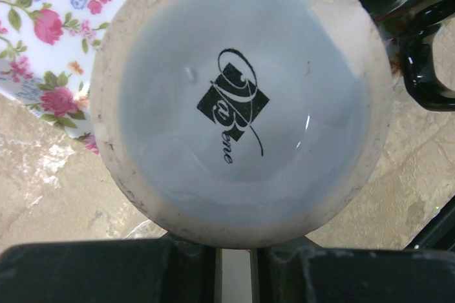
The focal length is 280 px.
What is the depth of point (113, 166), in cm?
7.3
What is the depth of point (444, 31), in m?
0.151
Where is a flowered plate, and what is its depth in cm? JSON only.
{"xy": [20, 52], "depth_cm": 14.3}
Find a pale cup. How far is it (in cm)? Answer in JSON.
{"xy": [239, 116], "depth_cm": 7.5}
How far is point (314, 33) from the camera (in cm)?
7.0
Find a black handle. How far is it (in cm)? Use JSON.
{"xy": [419, 72], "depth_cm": 13.4}
